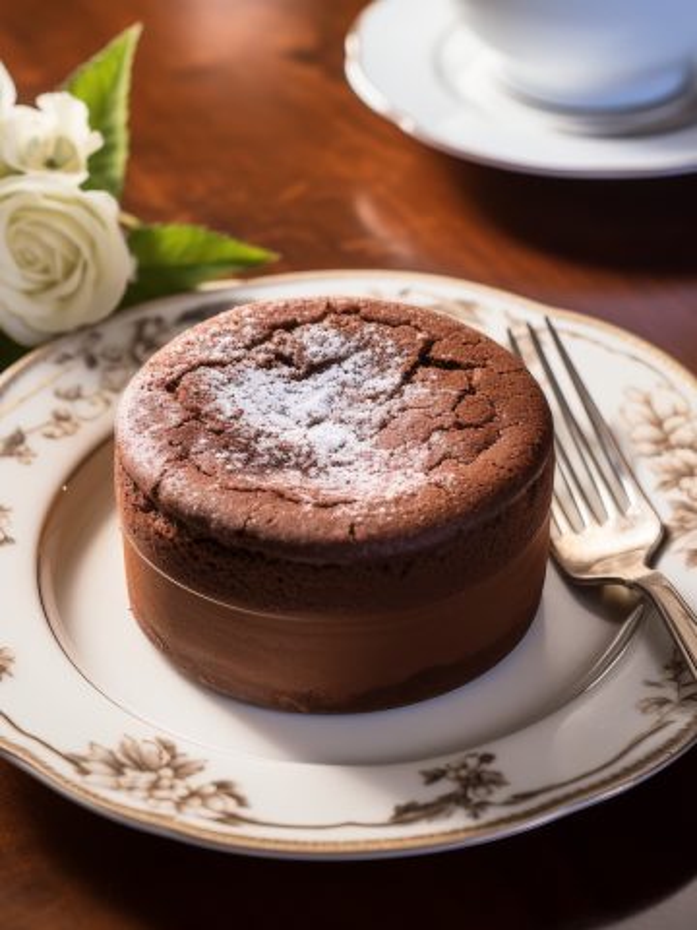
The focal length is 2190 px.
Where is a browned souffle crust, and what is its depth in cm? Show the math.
Pixel: (333, 500)
Edges: (117, 489), (546, 512)
Apparent size = √((546 - 117)² + (512 - 489)²) = 430 px
Physical size ≈ 9.4 cm
Depth = focal length × physical size / apparent size = 2190 × 9.4 / 430 = 47.9 cm
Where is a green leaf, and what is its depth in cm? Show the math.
Pixel: (107, 107)
Edges: (105, 188), (117, 35)
Apparent size = √((117 - 105)² + (188 - 35)²) = 153 px
Physical size ≈ 4.3 cm
Depth = focal length × physical size / apparent size = 2190 × 4.3 / 153 = 61.5 cm
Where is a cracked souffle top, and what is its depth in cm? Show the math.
Pixel: (330, 427)
Edges: (117, 431), (550, 427)
Apparent size = √((550 - 117)² + (431 - 427)²) = 433 px
Physical size ≈ 9.6 cm
Depth = focal length × physical size / apparent size = 2190 × 9.6 / 433 = 48.6 cm
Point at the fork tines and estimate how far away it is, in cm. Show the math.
Pixel: (577, 438)
Edges: (529, 324), (606, 522)
Apparent size = √((606 - 529)² + (522 - 324)²) = 212 px
Physical size ≈ 5.2 cm
Depth = focal length × physical size / apparent size = 2190 × 5.2 / 212 = 53.7 cm
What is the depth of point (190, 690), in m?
0.486
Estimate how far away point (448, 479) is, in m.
0.471
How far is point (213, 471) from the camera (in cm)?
47.4
